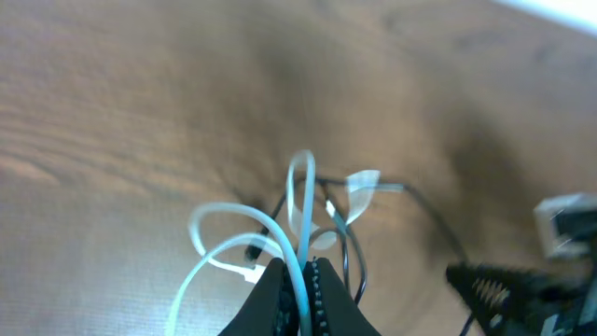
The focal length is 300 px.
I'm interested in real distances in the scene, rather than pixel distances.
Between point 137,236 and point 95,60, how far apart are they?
0.551 ft

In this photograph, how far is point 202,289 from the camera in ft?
0.872

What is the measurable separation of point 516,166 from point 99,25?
0.495 meters

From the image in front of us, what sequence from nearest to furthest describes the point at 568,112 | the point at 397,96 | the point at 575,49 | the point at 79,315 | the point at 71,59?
the point at 79,315, the point at 71,59, the point at 397,96, the point at 568,112, the point at 575,49

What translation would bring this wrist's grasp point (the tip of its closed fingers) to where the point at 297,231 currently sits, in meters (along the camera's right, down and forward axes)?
(-0.003, 0.027, 0.200)

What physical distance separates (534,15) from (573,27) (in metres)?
0.074

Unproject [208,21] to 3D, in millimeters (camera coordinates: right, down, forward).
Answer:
(-96, -152, 313)

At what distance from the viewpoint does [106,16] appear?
28.8 centimetres

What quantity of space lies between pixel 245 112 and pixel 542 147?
391mm

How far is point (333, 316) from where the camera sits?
2.41 inches

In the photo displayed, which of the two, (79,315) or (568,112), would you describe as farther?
(568,112)

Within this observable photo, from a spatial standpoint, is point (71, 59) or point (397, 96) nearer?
point (71, 59)

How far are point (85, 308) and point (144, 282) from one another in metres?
0.046

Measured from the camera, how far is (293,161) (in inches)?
12.16

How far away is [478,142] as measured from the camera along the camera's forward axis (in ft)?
1.227

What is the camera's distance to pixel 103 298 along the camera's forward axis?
0.246 meters

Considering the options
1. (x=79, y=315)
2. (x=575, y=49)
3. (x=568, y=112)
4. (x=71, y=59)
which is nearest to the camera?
(x=79, y=315)

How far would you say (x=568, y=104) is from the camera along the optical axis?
0.429m

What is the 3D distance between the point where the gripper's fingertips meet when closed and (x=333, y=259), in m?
0.216

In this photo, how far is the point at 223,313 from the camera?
0.874 ft

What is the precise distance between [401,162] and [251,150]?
0.168 metres

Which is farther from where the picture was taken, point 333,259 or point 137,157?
point 333,259

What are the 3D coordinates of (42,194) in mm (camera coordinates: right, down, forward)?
(-214, 22, 248)

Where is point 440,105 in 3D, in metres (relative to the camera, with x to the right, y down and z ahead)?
(0.171, -0.078, 0.370)

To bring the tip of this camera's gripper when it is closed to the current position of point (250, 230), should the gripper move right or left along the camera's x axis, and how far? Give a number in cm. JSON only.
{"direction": "left", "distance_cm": 4.7}

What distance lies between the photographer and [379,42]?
1.193 feet

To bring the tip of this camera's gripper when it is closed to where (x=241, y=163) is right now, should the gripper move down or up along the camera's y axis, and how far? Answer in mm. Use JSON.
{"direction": "up", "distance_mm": 38}
